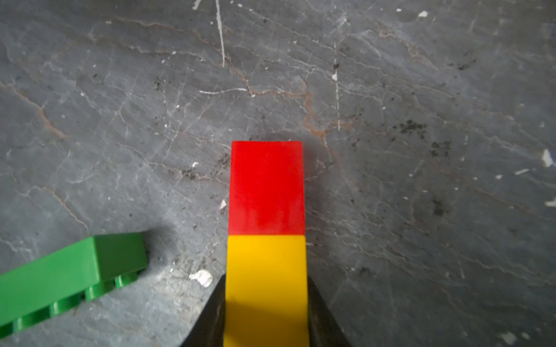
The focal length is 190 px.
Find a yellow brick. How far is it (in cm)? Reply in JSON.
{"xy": [267, 259], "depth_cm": 7.9}
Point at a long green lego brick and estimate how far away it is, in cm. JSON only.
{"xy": [43, 288], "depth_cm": 8.0}
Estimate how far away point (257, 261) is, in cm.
7.9
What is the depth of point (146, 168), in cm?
12.1
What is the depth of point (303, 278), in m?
0.078
